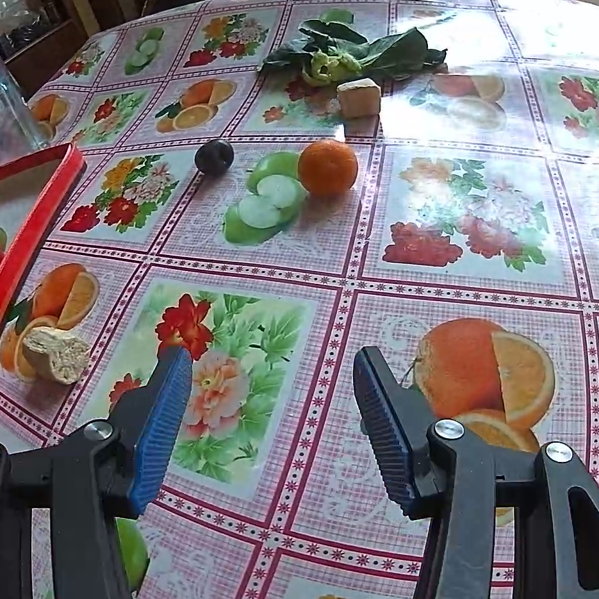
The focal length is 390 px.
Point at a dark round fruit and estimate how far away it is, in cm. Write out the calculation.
Position in the image: (214, 157)
Edges: (195, 157), (234, 157)
Span in the image = 234 − 195 = 39 px
Physical span ≈ 2.8 cm
Distance = focal length × physical span / span in the image = 390 × 2.8 / 39 = 28.0 cm
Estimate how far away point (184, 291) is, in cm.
21.5
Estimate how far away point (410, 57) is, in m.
0.298
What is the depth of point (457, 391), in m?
0.142
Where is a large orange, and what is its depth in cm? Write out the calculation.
Position in the image: (328, 165)
Edges: (297, 168), (357, 168)
Span in the image = 357 − 297 = 60 px
Physical span ≈ 3.5 cm
Distance = focal length × physical span / span in the image = 390 × 3.5 / 60 = 22.8 cm
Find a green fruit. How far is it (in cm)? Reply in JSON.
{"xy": [282, 163], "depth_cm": 27.1}
